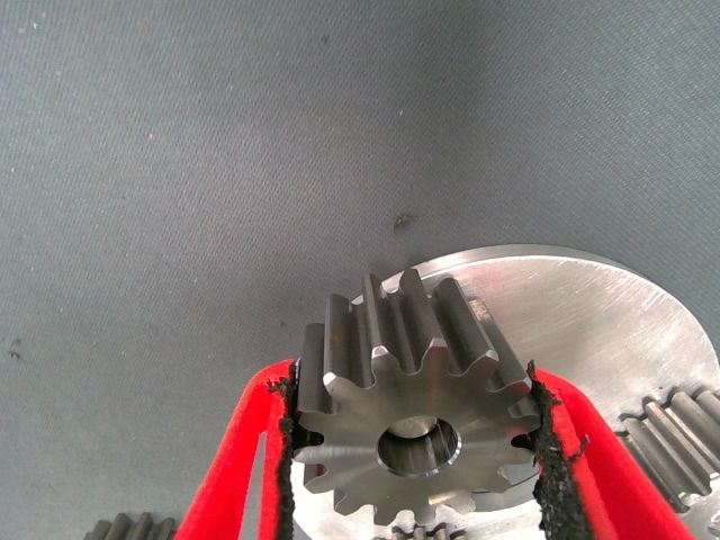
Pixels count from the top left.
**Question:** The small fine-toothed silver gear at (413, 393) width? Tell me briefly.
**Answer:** For the small fine-toothed silver gear at (413, 393), the width is 4.4 cm.

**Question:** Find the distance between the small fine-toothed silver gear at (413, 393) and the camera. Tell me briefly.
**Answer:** The small fine-toothed silver gear at (413, 393) lies at roughly 7.8 cm from the camera.

